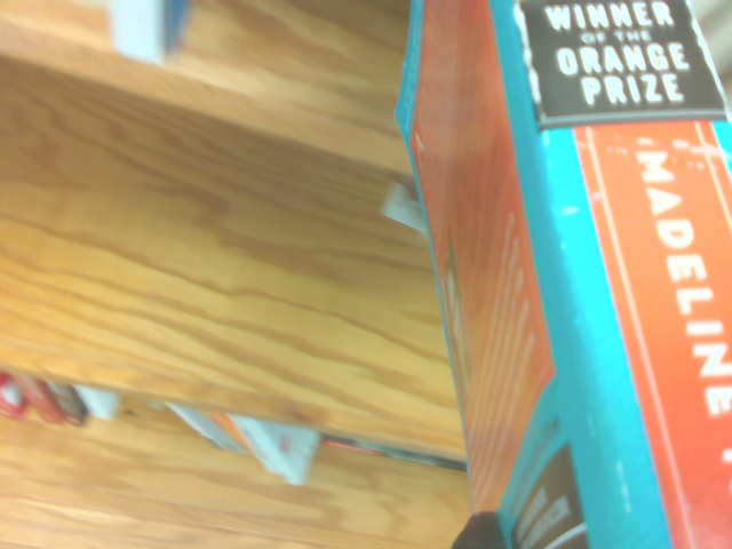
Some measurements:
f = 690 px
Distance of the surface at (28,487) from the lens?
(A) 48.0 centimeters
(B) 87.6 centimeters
B
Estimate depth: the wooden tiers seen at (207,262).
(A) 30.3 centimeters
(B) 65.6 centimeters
B
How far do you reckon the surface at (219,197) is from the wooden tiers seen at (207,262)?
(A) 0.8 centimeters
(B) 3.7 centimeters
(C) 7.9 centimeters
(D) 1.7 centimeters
C
